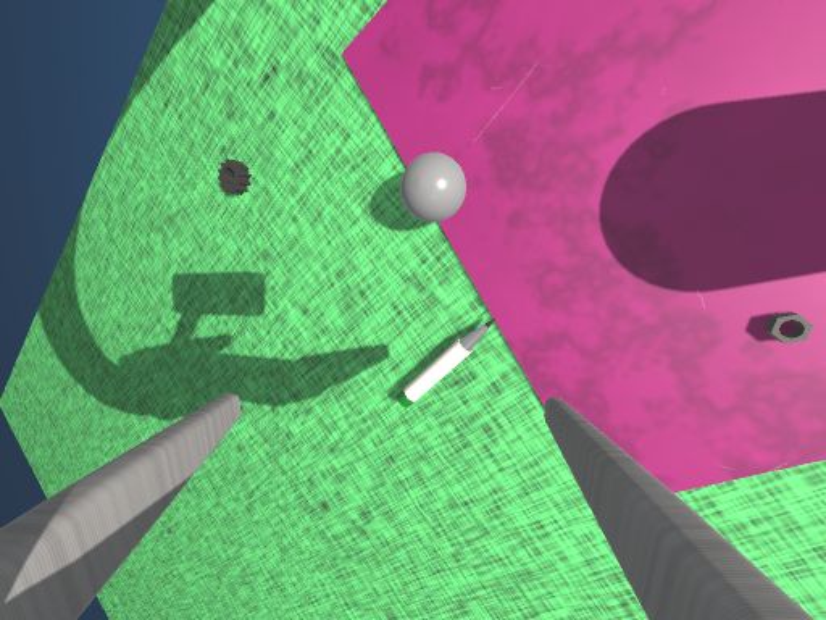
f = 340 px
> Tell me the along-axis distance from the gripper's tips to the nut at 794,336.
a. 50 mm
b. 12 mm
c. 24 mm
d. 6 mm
a. 50 mm
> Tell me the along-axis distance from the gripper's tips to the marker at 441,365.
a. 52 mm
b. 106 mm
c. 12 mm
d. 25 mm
b. 106 mm
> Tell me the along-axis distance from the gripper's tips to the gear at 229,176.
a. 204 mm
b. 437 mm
a. 204 mm
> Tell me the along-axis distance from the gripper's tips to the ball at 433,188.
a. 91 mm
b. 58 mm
a. 91 mm
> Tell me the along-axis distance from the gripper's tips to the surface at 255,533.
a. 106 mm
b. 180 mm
b. 180 mm
